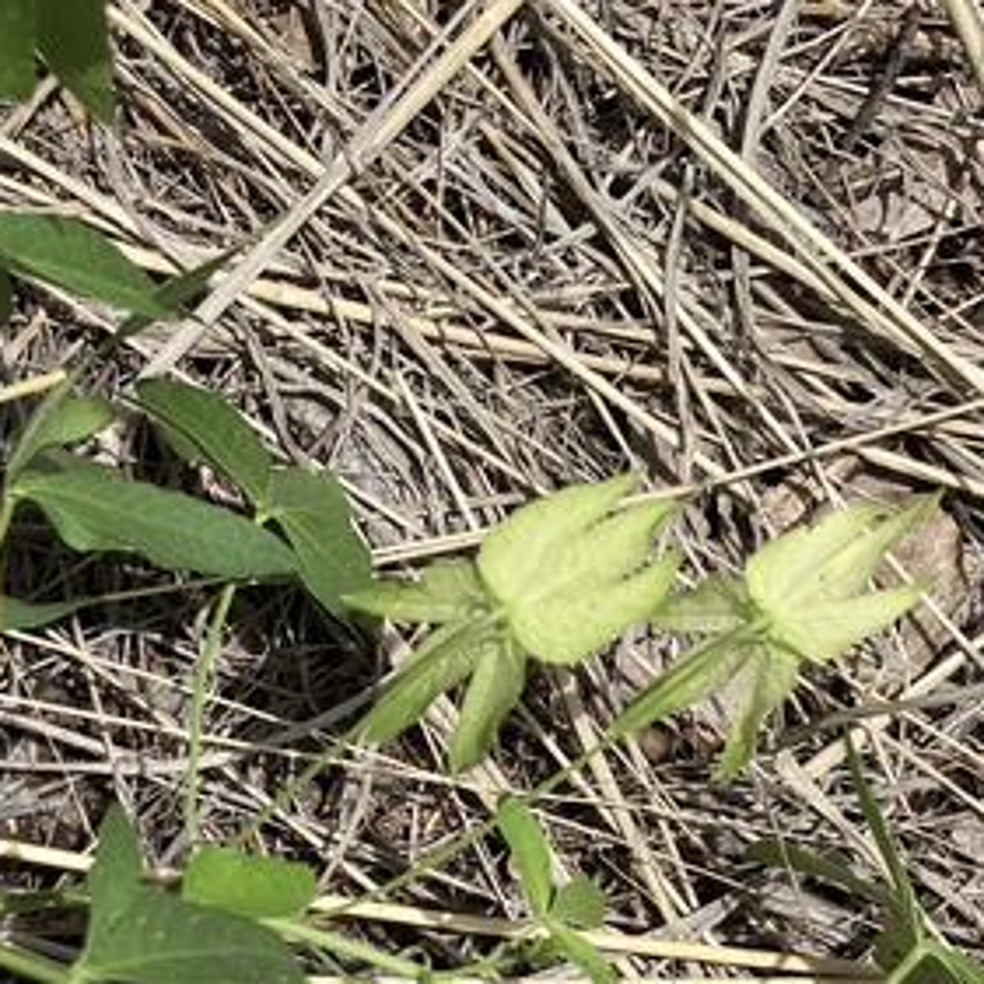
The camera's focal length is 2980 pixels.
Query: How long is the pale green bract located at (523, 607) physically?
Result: Approx. 5.4cm
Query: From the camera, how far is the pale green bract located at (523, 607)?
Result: Approx. 42.4cm
